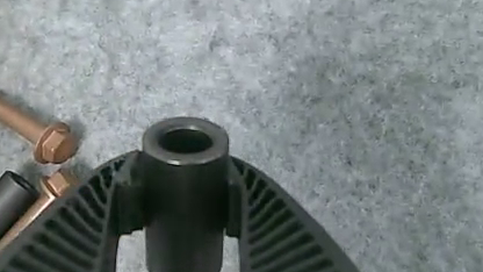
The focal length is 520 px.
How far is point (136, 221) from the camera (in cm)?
11.9
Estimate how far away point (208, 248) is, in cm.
12.5
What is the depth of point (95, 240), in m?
0.099
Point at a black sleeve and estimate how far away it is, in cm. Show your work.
Location: (182, 238)
Edges: (142, 204), (228, 204)
Apparent size = 228 - 142 = 86 px
Real size ~ 2.0 cm
Distance = focal length * real size / apparent size = 520 * 2.0 / 86 = 12.1 cm
